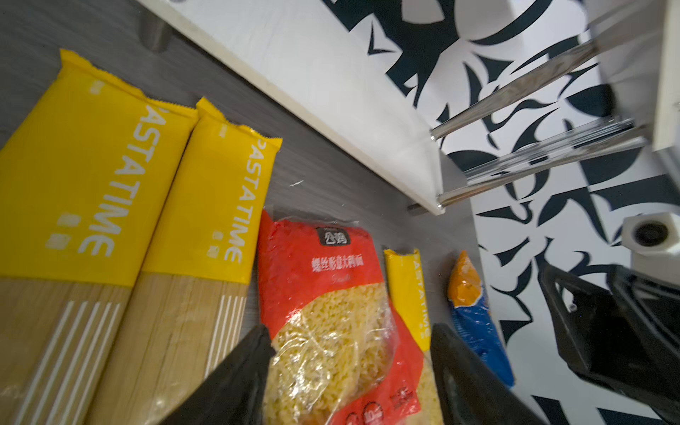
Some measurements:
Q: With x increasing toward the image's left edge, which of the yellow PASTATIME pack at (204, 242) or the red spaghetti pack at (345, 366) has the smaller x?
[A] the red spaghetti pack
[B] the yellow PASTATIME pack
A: A
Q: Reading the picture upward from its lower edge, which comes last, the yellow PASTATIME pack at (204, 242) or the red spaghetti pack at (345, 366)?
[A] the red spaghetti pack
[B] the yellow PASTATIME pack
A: B
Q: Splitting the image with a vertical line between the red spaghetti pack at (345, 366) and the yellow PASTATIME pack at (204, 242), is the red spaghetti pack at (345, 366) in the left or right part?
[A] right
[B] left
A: A
